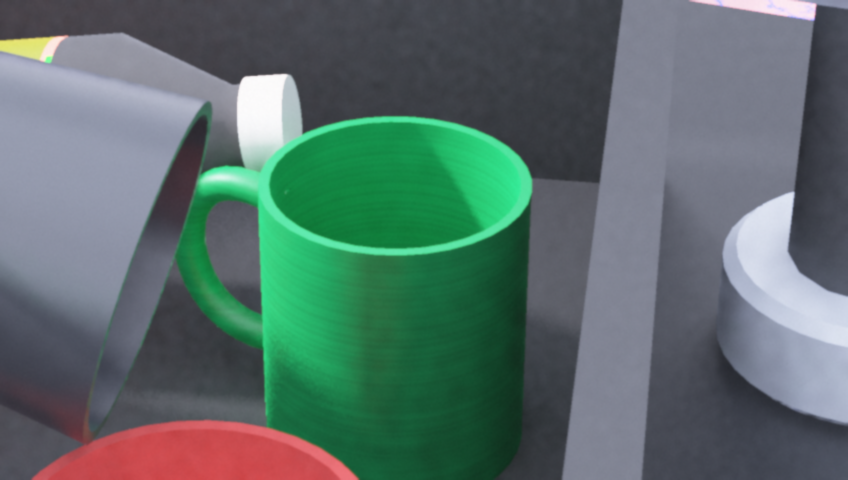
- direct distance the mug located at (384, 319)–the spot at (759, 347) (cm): 13.8
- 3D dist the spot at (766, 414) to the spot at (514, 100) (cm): 16.1
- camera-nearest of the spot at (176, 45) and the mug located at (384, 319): mug located at (384, 319)
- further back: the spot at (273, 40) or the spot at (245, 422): spot at (273, 40)
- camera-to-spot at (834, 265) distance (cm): 65.5
